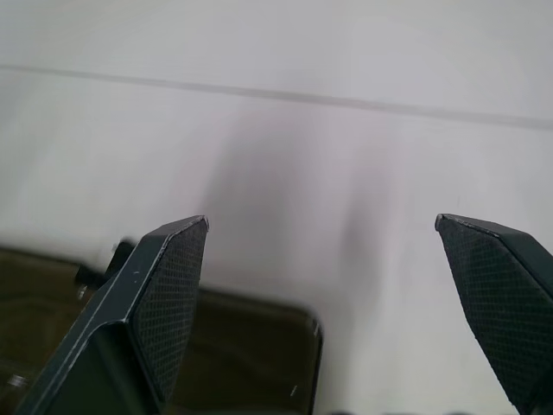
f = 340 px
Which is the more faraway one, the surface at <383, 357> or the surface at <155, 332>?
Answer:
the surface at <383, 357>
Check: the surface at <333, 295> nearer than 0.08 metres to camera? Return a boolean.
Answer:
false
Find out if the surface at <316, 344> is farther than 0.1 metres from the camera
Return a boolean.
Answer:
true
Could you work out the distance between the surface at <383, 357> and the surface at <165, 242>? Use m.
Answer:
0.123 metres
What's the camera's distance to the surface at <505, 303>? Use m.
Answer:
0.071 metres
